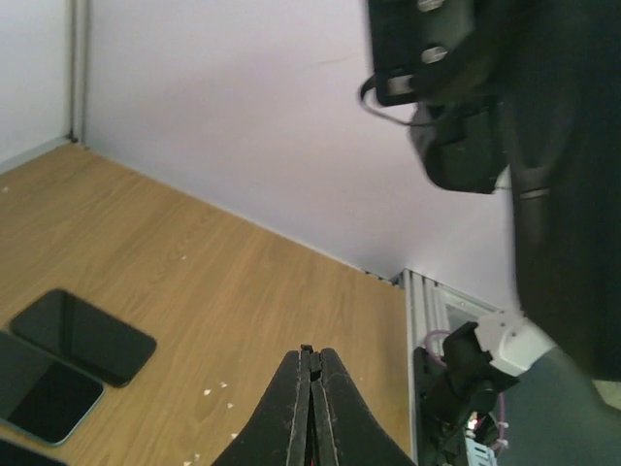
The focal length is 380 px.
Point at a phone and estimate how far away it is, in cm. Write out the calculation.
Position in the image: (63, 324)
Endpoints: (28, 306), (142, 366)
Apparent size = √((142 − 28)² + (366 − 306)²) = 129 px
Physical size ≈ 14.8 cm
Distance = focal length × physical size / apparent size = 380 × 14.8 / 129 = 43.6 cm
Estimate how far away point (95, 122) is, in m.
0.74
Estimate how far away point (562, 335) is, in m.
0.09
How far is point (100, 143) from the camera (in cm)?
76.5
